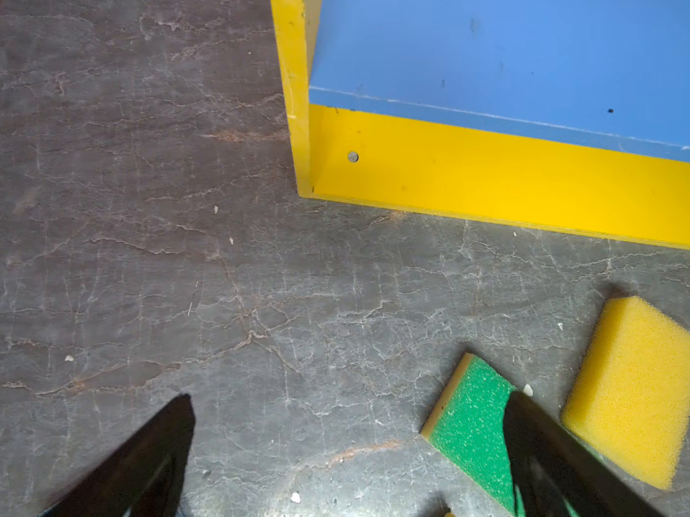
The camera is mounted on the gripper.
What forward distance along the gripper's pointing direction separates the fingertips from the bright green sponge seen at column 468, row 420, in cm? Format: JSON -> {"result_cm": 9.0}
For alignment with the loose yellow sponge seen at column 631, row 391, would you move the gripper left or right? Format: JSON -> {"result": "right"}
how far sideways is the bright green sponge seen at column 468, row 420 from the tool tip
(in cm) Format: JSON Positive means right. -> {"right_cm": 8.6}
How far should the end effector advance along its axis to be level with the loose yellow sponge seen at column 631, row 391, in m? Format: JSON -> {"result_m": 0.106}
